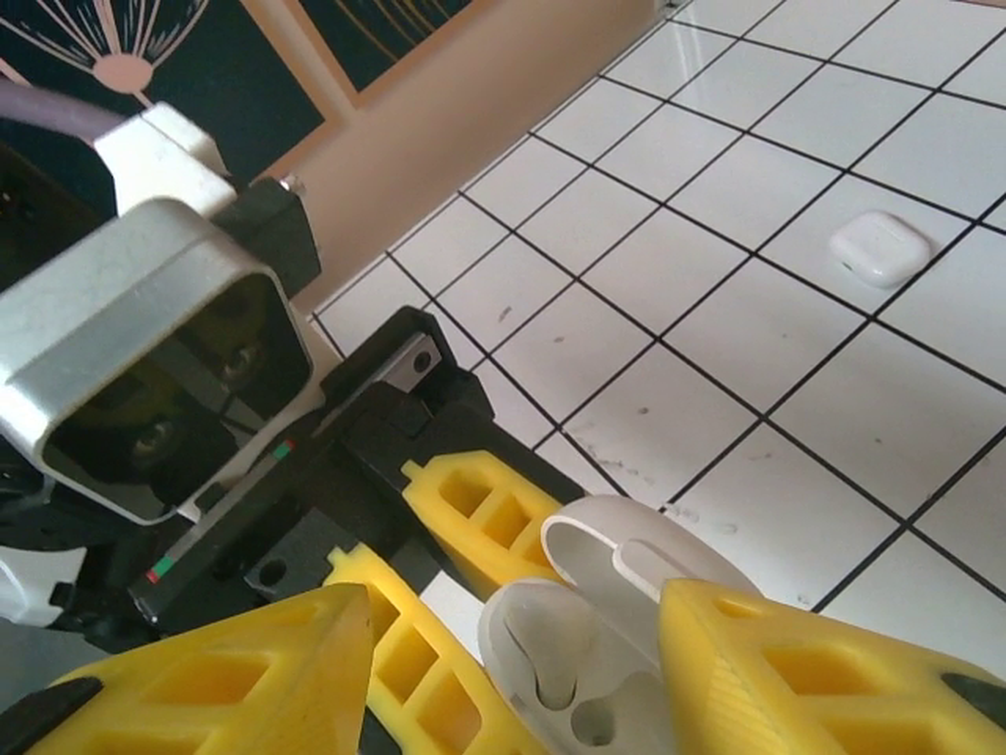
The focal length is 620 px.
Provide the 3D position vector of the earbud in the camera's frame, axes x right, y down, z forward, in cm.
[0.8, 4.1, 10.7]

